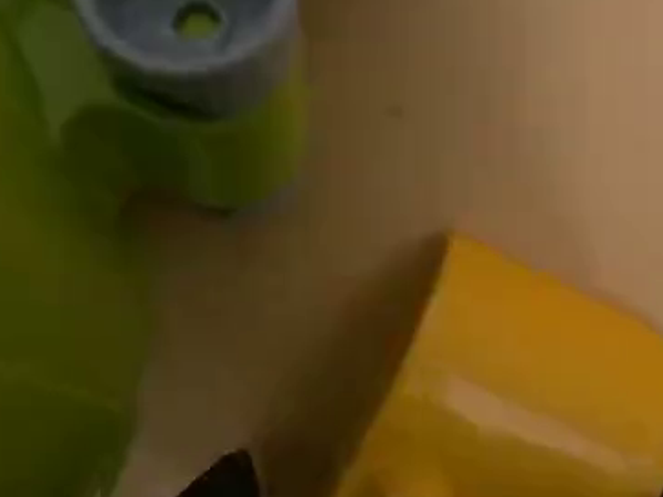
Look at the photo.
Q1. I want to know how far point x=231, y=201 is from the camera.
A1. About 2.9 in.

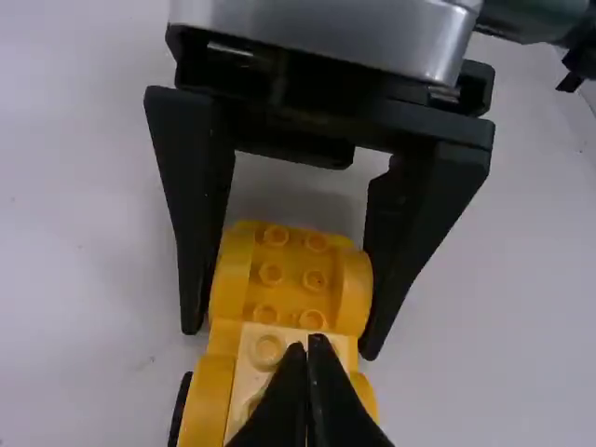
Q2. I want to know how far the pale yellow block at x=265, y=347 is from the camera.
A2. About 4.1 in.

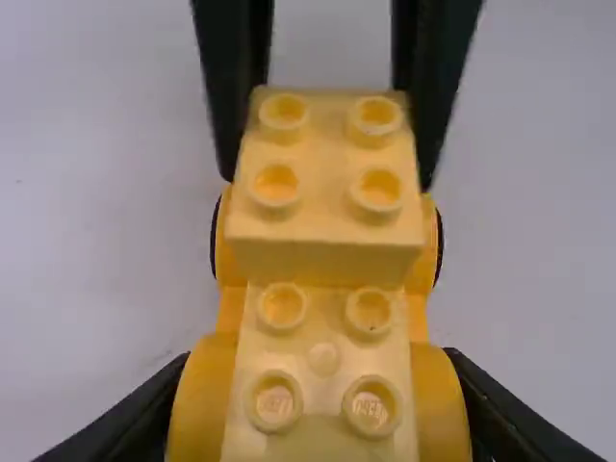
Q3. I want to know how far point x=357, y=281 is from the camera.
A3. About 2.8 in.

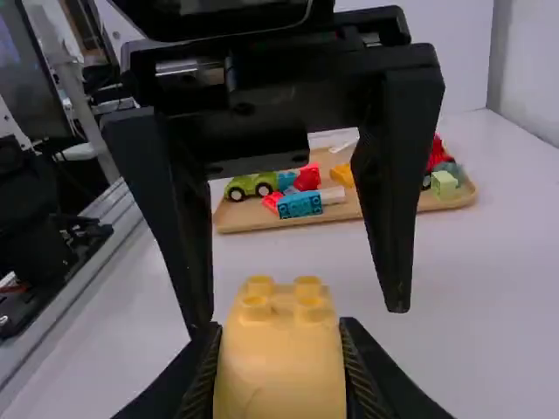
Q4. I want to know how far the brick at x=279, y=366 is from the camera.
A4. About 3.3 in.

